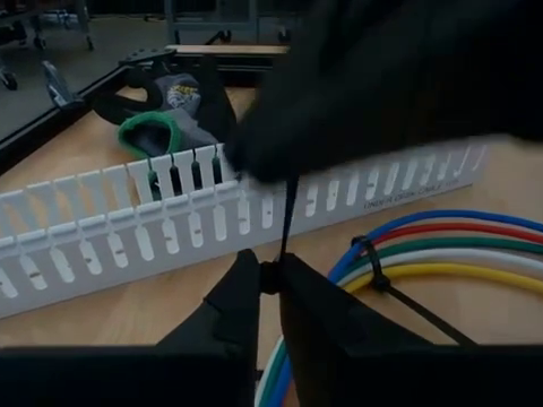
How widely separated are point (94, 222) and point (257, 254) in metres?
0.09

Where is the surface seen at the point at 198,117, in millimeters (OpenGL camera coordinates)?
(-64, 75, -313)

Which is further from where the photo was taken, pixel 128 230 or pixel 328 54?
pixel 128 230

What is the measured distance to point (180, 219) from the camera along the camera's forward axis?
18.9 cm

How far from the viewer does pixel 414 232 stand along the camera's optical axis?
0.24m

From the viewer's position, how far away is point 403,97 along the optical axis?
0.07m

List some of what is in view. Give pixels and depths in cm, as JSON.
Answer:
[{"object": "white slotted channel", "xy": [157, 215], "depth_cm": 18.2}, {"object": "black ziptie", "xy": [380, 283], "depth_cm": 19.8}]

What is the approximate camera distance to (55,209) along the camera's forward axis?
211 millimetres

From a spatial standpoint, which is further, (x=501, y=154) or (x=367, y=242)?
(x=501, y=154)

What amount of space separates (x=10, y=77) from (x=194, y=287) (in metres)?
3.22

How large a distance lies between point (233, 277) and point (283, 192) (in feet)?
0.40

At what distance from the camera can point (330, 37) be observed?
0.216 feet

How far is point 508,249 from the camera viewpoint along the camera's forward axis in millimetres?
226

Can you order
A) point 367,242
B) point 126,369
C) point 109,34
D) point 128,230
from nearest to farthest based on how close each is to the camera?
point 126,369 → point 128,230 → point 367,242 → point 109,34

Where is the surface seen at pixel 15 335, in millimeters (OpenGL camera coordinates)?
(-130, -67, -172)

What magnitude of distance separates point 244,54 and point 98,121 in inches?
8.36

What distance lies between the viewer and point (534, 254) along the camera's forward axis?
22.2 cm

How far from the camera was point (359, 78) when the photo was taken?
6.2cm
